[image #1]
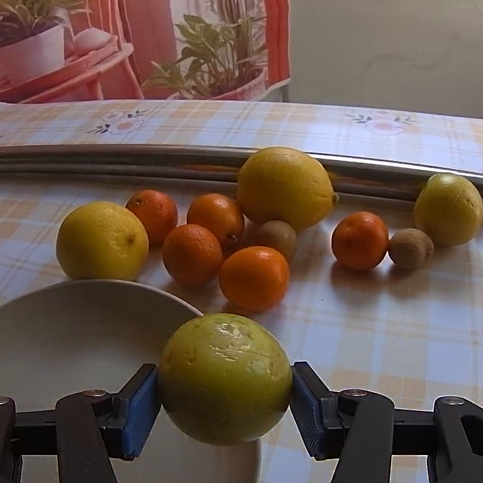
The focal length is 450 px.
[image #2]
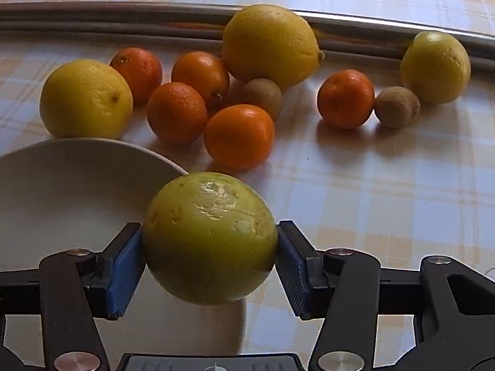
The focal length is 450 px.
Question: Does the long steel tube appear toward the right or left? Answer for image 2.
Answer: right

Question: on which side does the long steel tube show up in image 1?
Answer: right

